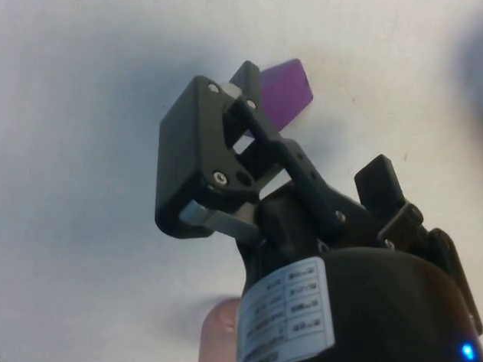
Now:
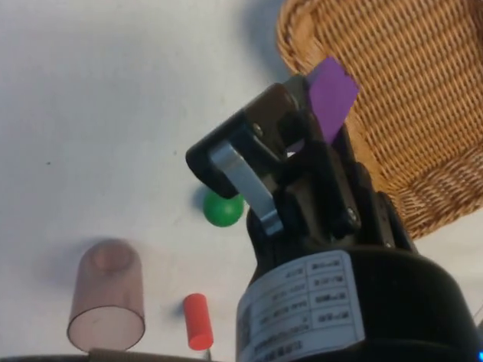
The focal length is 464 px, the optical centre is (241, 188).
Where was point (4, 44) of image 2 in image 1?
[127, 82]
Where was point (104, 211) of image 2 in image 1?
[234, 267]
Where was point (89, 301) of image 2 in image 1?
out of view
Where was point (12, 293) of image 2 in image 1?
[127, 336]
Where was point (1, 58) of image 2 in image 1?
[122, 99]
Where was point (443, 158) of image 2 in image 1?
out of view
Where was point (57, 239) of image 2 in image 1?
[178, 291]
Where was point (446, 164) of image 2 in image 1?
out of view
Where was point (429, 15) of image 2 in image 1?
out of view
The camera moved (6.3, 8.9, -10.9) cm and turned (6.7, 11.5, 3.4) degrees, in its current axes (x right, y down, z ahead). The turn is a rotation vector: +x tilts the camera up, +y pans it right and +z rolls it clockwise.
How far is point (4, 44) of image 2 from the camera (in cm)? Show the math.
In image 1: (127, 82)
Lens distortion: small
Without the rotation = (127, 82) rotated by (-6.7, -11.5, -3.4) degrees = (20, 142)
Disparity in y = 142 - 44 = 98 px
Pixels from centre = 142 - 188 = -46 px
Depth = (focal length * move down - pixels from centre * move ahead) / disparity = (464 * 8.9 - (-46) * (-10.9)) / 98 = (4129.6 - 501.4) / 98 = 3628.2 / 98 = 37.0 cm
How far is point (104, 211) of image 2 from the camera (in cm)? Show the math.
In image 1: (234, 267)
Lens distortion: small
Without the rotation = (234, 267) rotated by (-6.7, -11.5, -3.4) degrees = (144, 330)
Disparity in y = 330 - 211 = 119 px
Pixels from centre = 330 - 188 = 142 px
Depth = (focal length * move down - pixels from centre * move ahead) / disparity = (464 * 8.9 - 142 * (-10.9)) / 119 = (4129.6 - (-1547.8)) / 119 = 5677.4 / 119 = 47.7 cm
